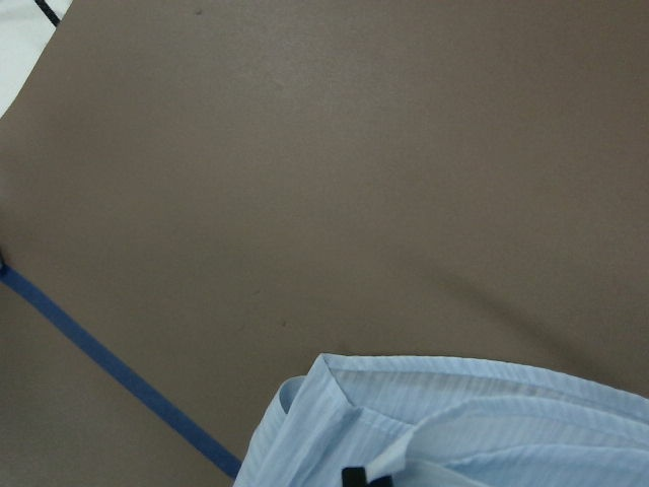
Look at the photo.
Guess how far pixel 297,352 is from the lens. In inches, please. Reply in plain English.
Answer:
In camera coordinates, pixel 297,352 has a depth of 9.1 in.
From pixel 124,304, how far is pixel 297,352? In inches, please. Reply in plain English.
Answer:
Pixel 124,304 and pixel 297,352 sit about 4.0 in from each other.
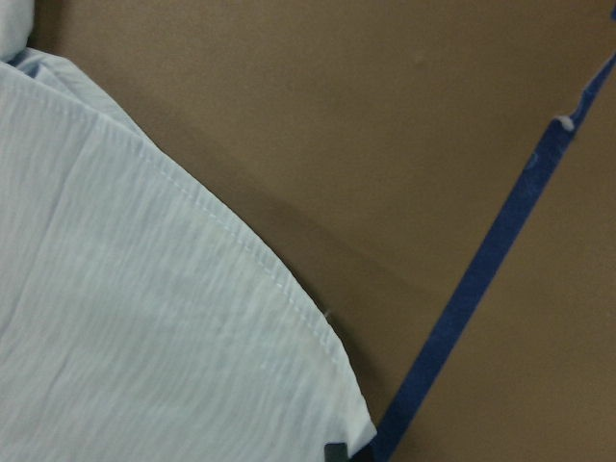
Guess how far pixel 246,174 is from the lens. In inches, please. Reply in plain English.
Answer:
In camera coordinates, pixel 246,174 has a depth of 7.2 in.
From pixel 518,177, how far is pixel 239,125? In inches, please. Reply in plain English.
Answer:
Pixel 518,177 and pixel 239,125 sit about 4.4 in from each other.
